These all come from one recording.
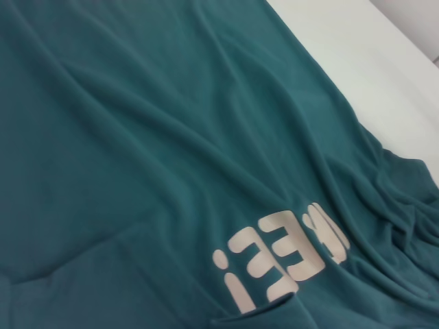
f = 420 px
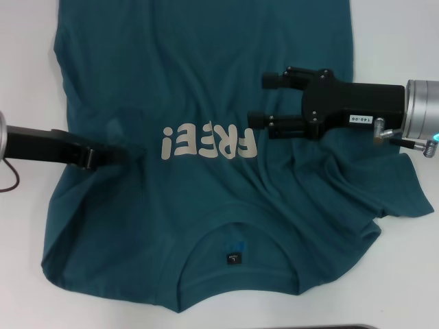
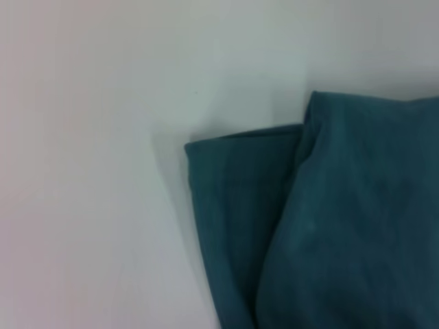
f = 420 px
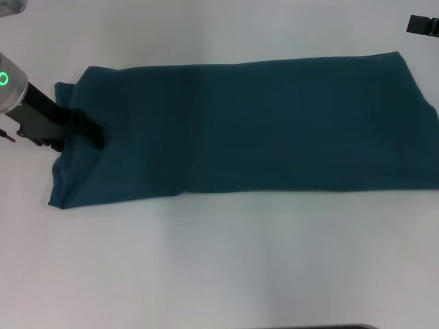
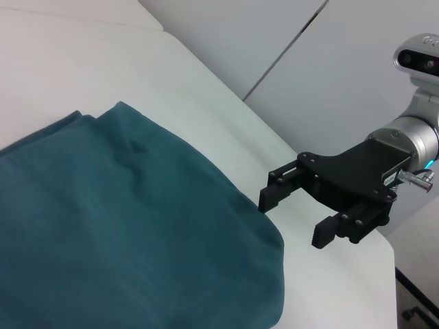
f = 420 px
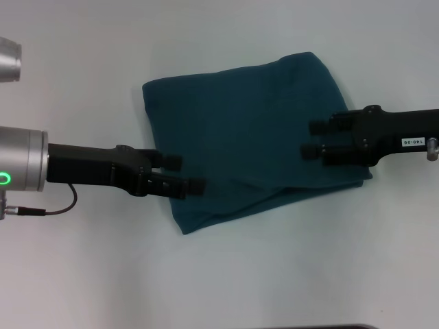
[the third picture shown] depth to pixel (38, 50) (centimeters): 19.0
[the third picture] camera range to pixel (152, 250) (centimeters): 18.7
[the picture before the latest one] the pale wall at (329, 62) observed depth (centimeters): 74.8
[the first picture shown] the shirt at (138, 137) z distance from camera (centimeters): 30.6
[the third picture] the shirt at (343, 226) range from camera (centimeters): 19.7
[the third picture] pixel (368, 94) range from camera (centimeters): 22.4
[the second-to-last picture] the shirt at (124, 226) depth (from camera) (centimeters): 31.3
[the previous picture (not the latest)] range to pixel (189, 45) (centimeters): 83.6
